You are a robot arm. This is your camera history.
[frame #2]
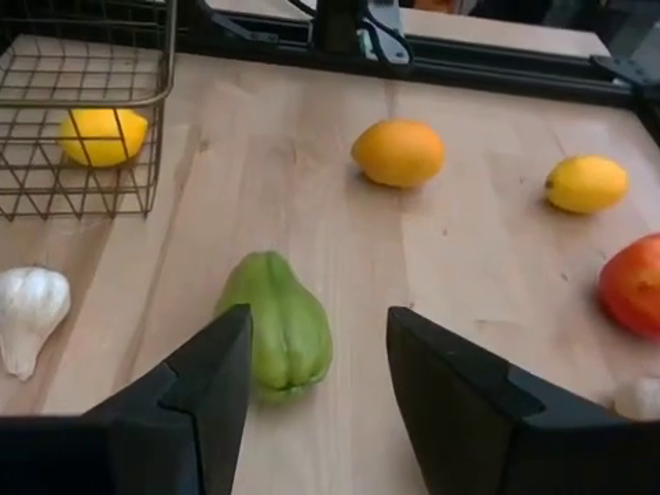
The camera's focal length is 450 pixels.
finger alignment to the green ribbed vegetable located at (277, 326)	left: 14 mm, down: 73 mm
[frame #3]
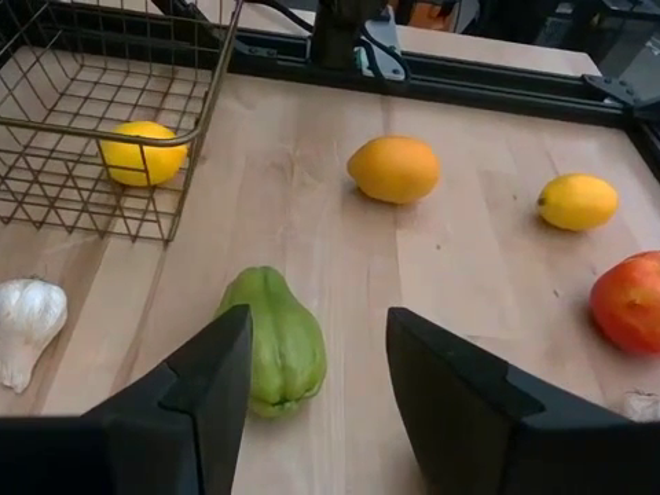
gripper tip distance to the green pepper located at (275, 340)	149 mm
